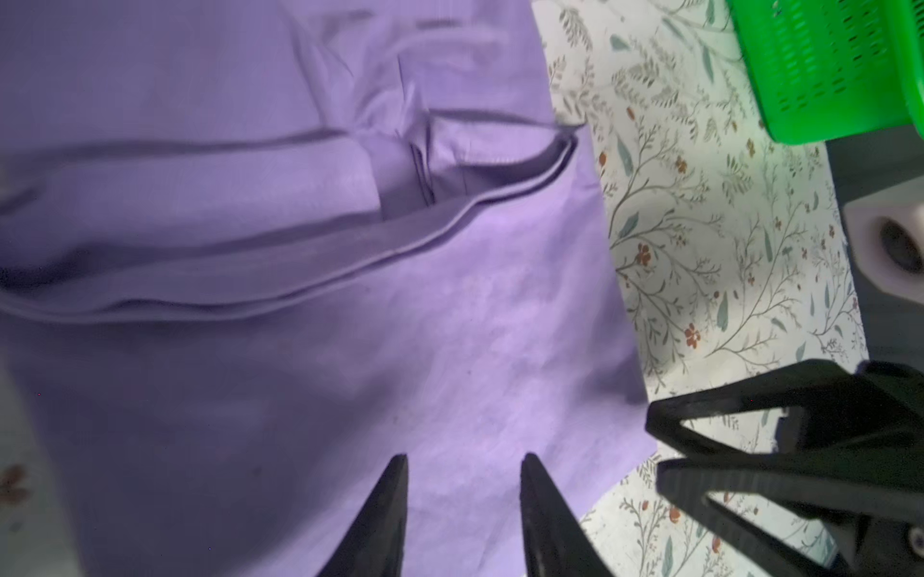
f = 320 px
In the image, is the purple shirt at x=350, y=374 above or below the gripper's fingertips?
Above
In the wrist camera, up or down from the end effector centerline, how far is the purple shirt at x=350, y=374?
Up by 5 millimetres
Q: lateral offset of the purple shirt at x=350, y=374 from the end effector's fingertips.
Left by 41 millimetres
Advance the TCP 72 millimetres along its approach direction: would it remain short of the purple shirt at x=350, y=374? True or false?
False
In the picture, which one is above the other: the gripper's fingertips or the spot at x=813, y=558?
The gripper's fingertips
